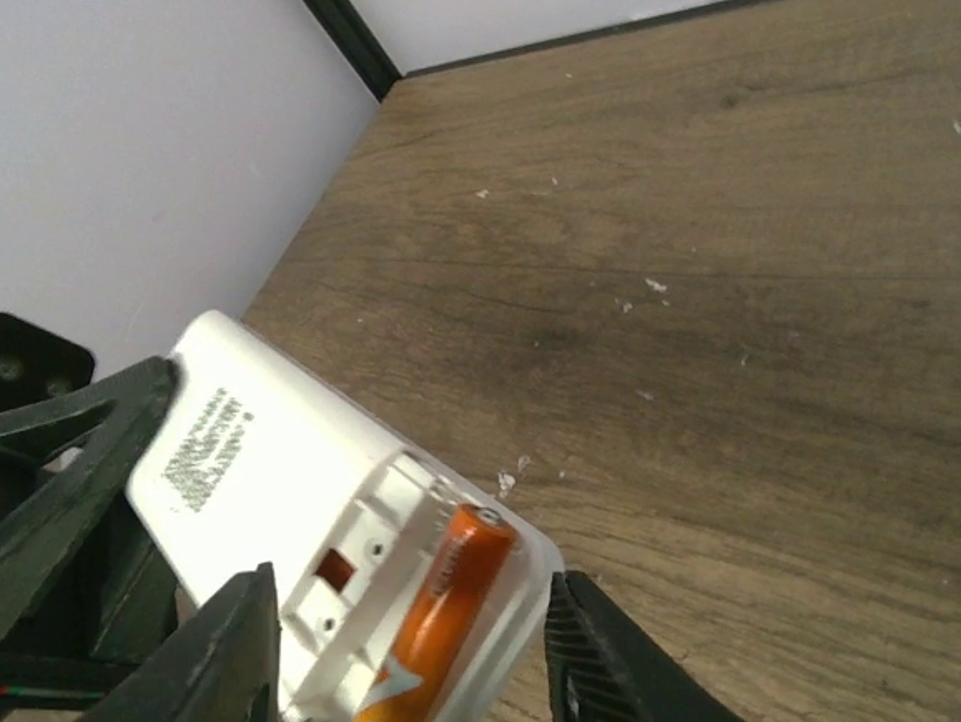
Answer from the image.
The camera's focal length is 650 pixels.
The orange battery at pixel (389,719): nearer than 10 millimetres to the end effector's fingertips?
No.
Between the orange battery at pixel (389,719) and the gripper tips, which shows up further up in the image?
The gripper tips.
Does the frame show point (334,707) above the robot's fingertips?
No.
